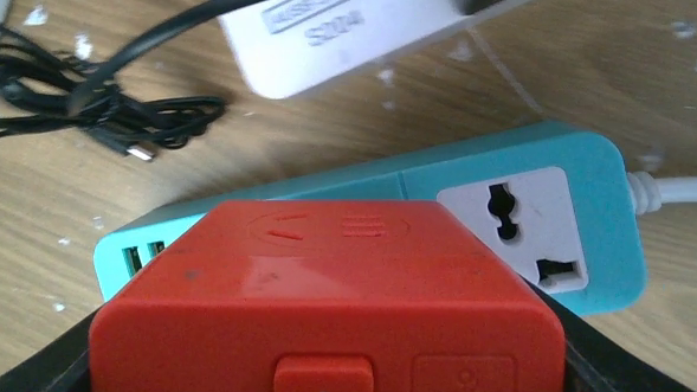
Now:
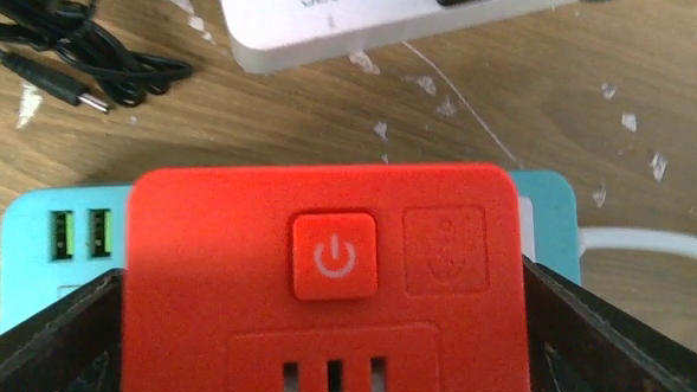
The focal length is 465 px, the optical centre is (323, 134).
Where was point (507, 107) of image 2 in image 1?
[536, 52]
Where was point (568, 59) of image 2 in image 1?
out of view
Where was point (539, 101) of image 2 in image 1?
[579, 44]
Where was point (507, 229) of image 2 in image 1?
moved
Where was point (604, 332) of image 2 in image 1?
on the gripper
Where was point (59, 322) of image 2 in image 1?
on the gripper
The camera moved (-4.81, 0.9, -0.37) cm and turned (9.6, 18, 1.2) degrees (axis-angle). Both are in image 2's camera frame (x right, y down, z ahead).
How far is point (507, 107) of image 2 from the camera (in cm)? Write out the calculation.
In image 1: (536, 52)
Lens distortion: small
With the camera's turn undone = (536, 52) rotated by (-9.6, -18, -1.2) degrees = (374, 132)
Shift in x = 374 - 507 = -133 px
Pixels from centre = 374 - 323 = 51 px
Depth = (focal length × move right - pixels from centre × move ahead) / shift = (465 × (-4.81) - 51 × (-0.37)) / (-133) = (-2236.65 - (-18.87)) / (-133) = -2217.78 / (-133) = 16.7 cm
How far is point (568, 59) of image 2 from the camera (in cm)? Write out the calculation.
In image 1: out of view, so can't triangulate
Depth ≈ 17.2 cm
